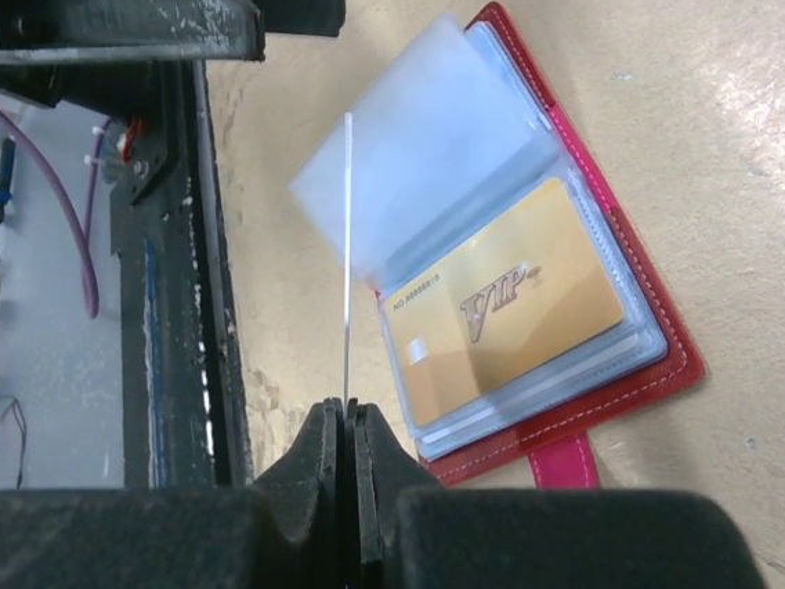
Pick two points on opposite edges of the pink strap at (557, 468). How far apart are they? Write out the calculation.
Real size ≈ 2.0 cm
Edges: (533, 476), (593, 458)
Size in the image = √((593 − 533)² + (476 − 458)²) = 63 px
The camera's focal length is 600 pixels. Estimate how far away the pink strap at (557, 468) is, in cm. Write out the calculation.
Depth = focal length × real size ÷ size in the image = 600 × 2.0 ÷ 63 = 19.0 cm
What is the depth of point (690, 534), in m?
0.040
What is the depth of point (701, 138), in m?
0.173
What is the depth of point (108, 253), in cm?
51.3
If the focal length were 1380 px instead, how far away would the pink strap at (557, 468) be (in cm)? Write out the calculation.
Depth = focal length × real size ÷ size in the image = 1380 × 2.0 ÷ 63 = 43.8 cm
